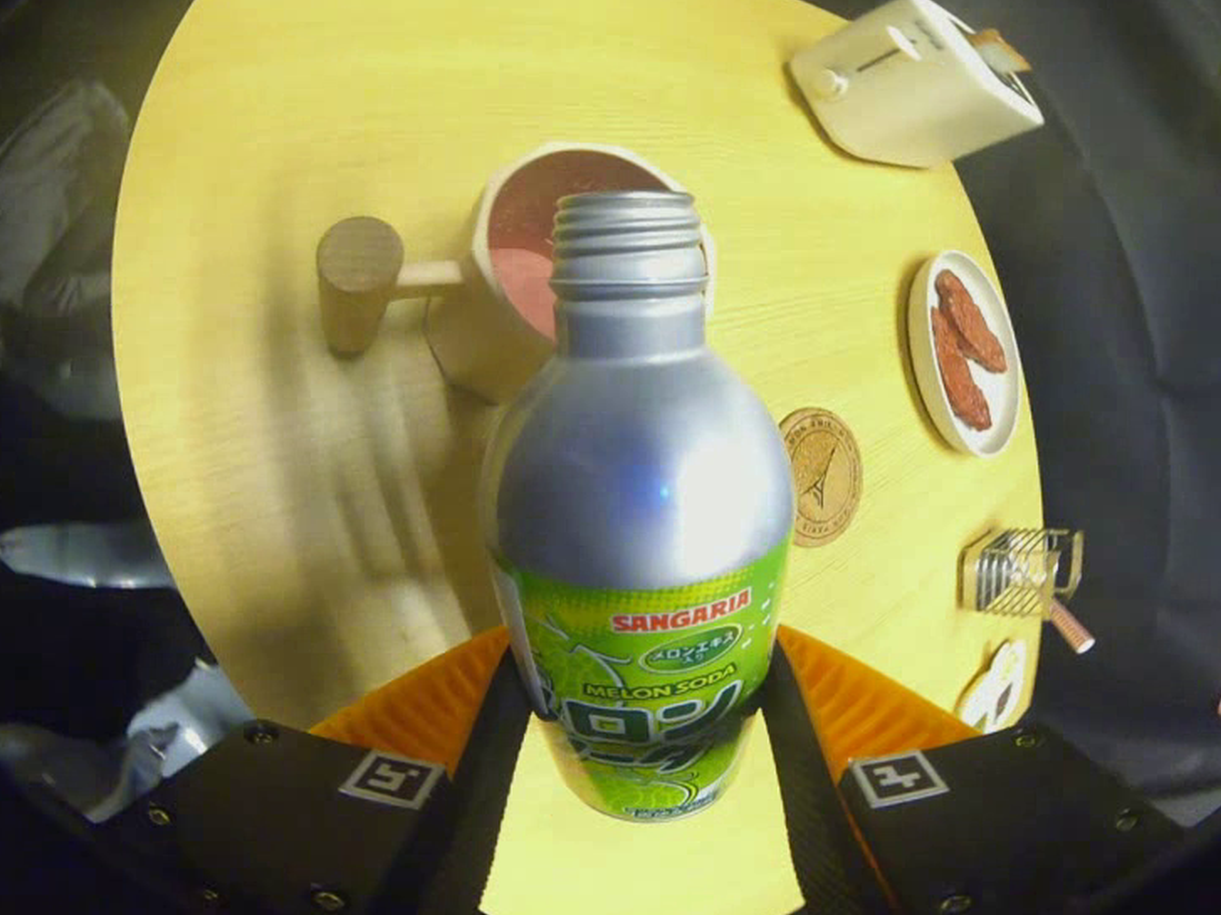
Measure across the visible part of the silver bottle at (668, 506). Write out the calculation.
True size ≈ 5.3 cm
Opposite edges: (494, 506), (793, 506)
Apparent size = 793 - 494 = 299 px
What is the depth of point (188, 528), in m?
0.17
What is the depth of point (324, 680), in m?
0.19
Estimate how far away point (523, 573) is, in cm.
9.1
